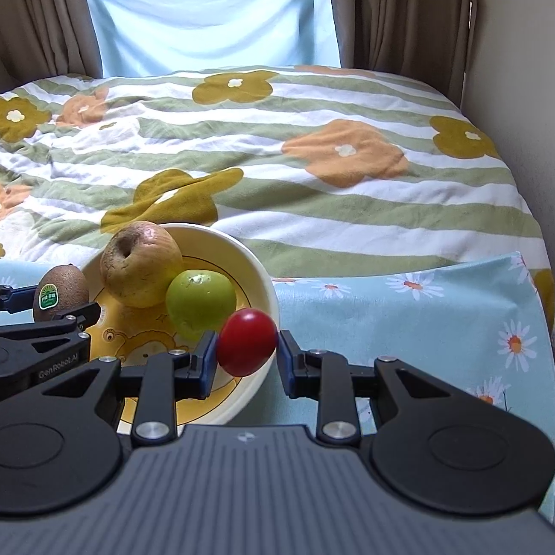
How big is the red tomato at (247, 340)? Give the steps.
True span ≈ 3.1 cm
Edge pixels: (228, 373), (264, 313)
Apparent span = √((264 - 228)² + (373 - 313)²) = 70 px
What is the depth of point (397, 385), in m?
0.073
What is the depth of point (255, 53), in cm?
118.9
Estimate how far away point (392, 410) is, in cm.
6.5
